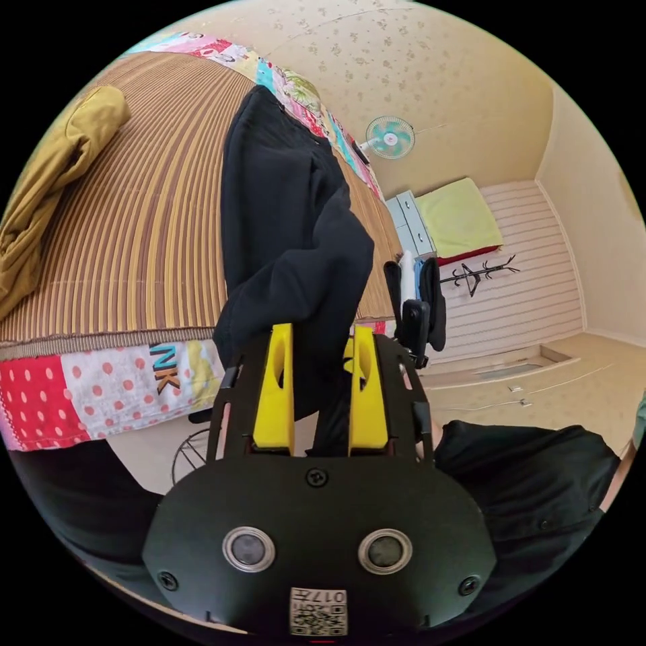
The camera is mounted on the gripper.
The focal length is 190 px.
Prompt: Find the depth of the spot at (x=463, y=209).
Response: 186 cm.

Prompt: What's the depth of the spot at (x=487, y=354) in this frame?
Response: 224 cm from the camera.

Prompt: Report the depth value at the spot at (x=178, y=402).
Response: Depth: 20 cm.

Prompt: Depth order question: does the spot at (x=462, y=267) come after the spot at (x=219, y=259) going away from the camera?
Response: Yes.

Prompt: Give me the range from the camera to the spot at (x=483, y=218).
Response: I'd say 174 cm.

